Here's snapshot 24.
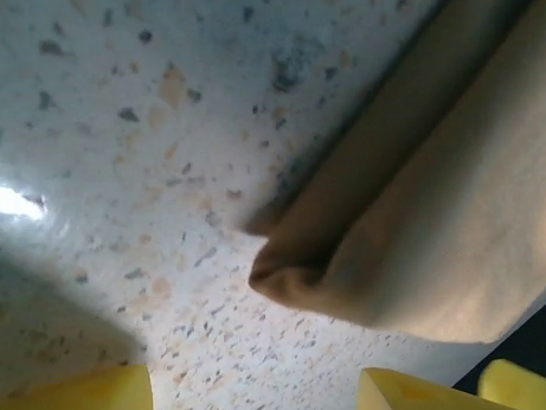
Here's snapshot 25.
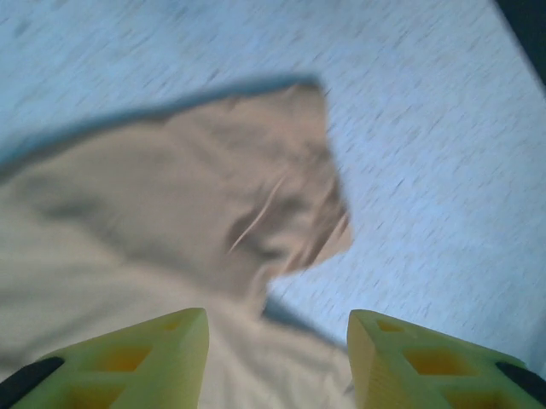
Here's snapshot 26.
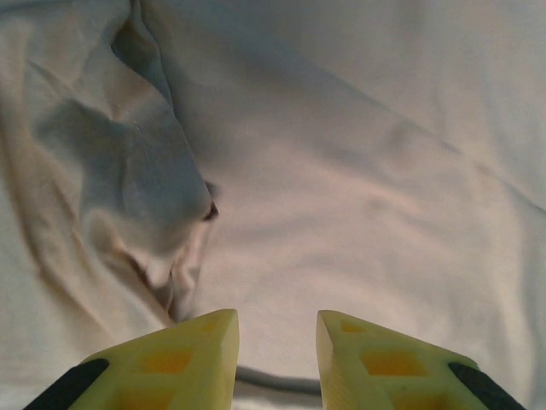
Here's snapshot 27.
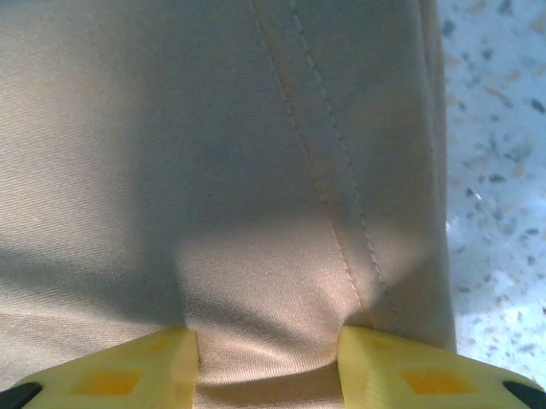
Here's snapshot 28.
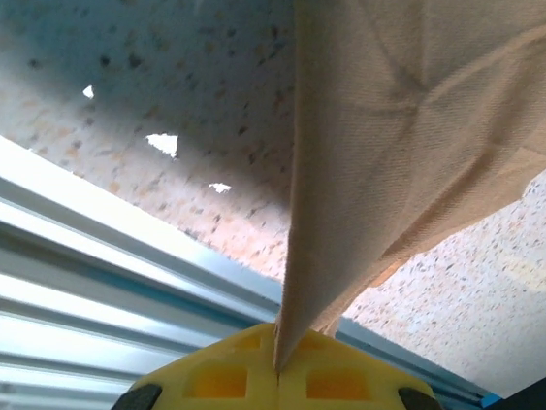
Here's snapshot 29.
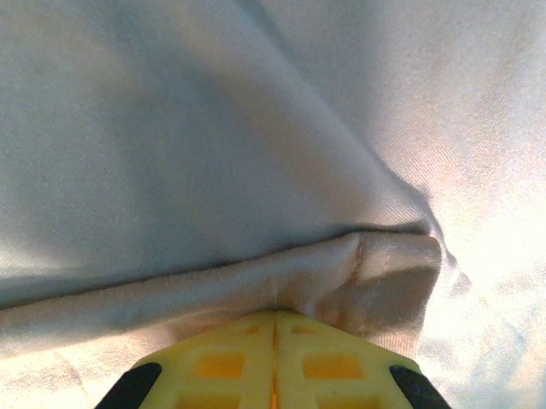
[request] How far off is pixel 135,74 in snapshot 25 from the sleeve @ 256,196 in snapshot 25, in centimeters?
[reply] 10.4
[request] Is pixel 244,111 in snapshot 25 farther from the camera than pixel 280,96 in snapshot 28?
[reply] yes
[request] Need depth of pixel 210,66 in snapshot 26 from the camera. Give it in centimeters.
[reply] 11.2
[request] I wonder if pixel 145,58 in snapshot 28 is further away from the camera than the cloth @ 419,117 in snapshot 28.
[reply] no
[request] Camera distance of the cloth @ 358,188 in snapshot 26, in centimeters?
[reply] 14.1
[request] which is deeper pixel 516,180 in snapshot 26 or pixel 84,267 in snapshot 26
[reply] pixel 516,180 in snapshot 26
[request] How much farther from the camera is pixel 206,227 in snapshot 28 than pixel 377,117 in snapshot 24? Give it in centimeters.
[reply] 5.4
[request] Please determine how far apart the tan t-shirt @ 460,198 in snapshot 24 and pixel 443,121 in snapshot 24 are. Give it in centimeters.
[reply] 1.3
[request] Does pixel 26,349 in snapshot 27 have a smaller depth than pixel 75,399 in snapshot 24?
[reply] no
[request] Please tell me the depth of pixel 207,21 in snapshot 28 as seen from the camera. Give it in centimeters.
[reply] 8.7
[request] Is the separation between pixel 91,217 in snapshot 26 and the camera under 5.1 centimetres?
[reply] no
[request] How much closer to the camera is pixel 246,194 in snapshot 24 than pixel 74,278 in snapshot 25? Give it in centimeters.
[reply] 11.4
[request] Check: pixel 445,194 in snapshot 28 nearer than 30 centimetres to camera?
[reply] yes
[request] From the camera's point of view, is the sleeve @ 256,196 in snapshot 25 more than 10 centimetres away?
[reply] yes
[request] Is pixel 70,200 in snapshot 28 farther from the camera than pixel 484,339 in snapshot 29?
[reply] no
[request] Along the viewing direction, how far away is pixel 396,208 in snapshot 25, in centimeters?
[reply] 28.8
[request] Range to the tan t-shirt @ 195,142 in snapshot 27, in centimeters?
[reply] 6.9
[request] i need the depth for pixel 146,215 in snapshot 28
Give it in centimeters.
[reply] 12.0
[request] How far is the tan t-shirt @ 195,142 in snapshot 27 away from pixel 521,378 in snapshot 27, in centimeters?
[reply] 7.0
